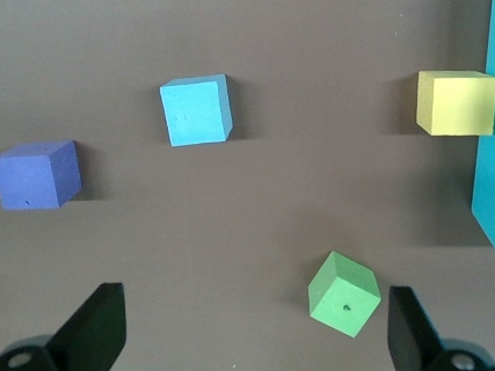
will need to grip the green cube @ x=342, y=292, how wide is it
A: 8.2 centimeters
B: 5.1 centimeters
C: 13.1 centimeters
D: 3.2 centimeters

A

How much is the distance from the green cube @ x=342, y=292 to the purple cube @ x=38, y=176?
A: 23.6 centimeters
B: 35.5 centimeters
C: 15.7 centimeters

B

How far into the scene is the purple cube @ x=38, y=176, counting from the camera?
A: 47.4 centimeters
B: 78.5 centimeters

A

